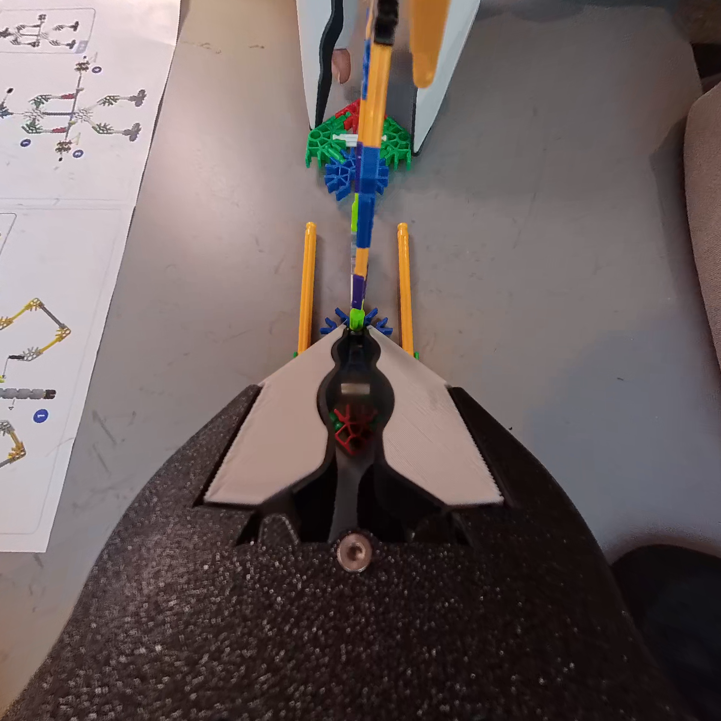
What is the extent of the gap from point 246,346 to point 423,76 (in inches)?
5.20

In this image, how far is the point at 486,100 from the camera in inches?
8.17

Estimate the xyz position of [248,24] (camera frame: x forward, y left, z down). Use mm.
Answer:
(229, 85, -254)

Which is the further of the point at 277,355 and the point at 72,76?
the point at 72,76

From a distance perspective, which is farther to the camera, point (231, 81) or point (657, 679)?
point (231, 81)

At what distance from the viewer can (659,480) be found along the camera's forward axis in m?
0.142

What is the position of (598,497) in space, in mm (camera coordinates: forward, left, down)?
(141, -111, 64)

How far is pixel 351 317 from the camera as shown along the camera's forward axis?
0.410 feet

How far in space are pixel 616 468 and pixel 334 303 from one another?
162 mm

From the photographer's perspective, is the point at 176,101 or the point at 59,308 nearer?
the point at 59,308

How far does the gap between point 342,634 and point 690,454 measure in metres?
0.191

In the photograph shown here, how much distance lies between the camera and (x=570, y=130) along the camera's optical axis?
200 mm

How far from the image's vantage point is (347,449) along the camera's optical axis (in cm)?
14.5

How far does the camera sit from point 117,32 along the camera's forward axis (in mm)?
227

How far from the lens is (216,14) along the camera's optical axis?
23.3cm

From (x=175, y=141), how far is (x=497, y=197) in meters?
0.212

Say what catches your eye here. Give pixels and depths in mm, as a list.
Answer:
- white instruction sheet (59, 234): 181 mm

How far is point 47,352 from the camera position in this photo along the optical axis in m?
0.162
